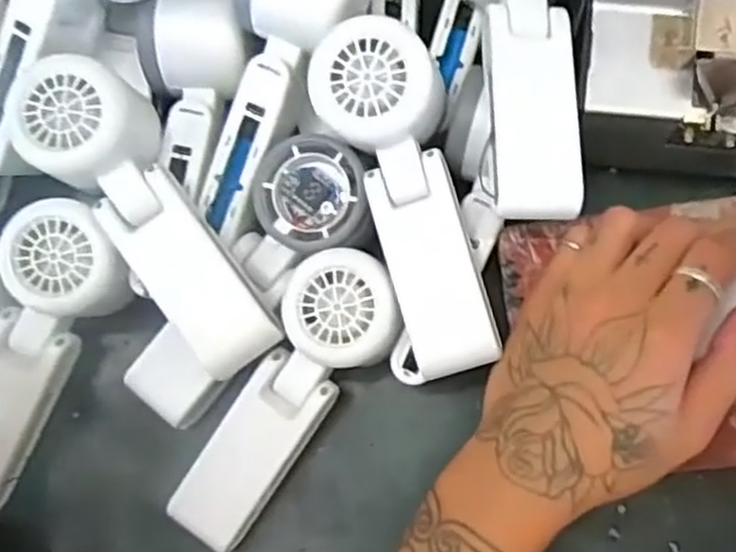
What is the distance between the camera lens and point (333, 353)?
0.364 metres

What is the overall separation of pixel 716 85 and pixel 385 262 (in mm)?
172

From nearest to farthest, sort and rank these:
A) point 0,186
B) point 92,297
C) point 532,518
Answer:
point 532,518, point 92,297, point 0,186

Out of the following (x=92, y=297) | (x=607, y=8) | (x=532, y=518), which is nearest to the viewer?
(x=532, y=518)

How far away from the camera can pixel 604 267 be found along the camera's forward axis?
1.046 feet

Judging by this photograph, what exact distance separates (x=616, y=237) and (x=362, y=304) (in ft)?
0.402

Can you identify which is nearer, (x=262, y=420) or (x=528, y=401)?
(x=528, y=401)

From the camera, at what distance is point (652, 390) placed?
28.8 cm

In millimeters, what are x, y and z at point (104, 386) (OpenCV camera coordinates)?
(-135, 58, 412)

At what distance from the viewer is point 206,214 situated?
1.291 feet

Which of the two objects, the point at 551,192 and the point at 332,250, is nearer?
the point at 551,192

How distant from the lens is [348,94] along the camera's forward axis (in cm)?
35.0

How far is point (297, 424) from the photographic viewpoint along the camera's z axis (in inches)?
14.86

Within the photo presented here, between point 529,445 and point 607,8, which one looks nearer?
point 529,445

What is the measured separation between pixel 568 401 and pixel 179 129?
0.240 m

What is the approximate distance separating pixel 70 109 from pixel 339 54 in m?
0.128

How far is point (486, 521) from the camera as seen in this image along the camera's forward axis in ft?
1.038

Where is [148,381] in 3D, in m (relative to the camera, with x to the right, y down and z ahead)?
(-0.109, 0.054, 0.398)

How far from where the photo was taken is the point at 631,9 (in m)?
0.345

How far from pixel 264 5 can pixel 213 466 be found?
226mm

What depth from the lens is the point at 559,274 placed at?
331mm

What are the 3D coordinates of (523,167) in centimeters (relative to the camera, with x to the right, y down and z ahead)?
(7.2, -4.9, 33.8)

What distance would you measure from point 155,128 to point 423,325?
0.176 m
